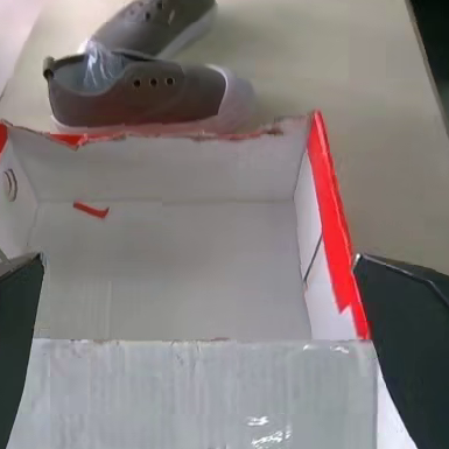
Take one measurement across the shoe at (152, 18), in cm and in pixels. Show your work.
Actual size ~ 5.8 cm
Endpoints: (136, 0), (180, 49)
Size in pixels = sqrt((180 - 136)**2 + (49 - 0)**2) = 66 px
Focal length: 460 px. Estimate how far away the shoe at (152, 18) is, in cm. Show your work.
Depth = focal length * actual size / size in pixels = 460 * 5.8 / 66 = 40.4 cm
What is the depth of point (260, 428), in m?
0.187
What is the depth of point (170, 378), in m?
0.191
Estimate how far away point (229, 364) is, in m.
0.189
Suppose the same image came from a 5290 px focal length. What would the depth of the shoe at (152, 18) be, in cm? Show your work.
Depth = focal length * actual size / size in pixels = 5290 * 5.8 / 66 = 464.9 cm
